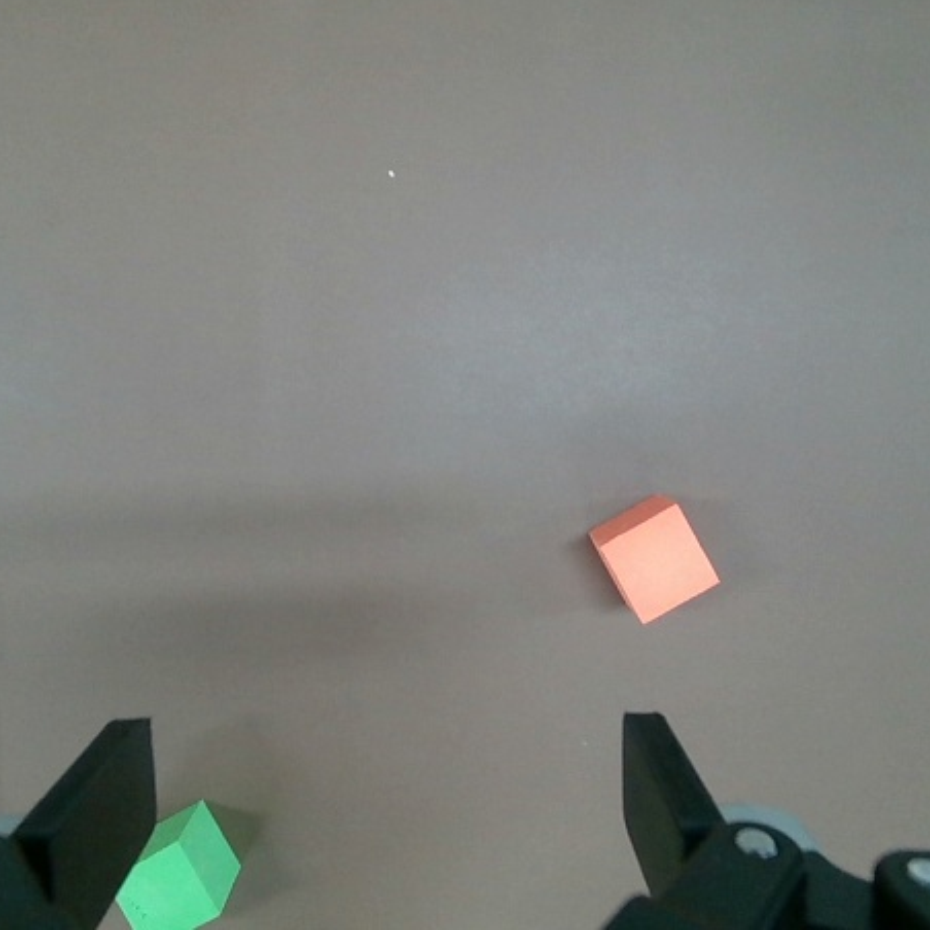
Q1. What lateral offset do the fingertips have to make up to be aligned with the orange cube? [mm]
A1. right 155

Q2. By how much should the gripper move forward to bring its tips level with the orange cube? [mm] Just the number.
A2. 370

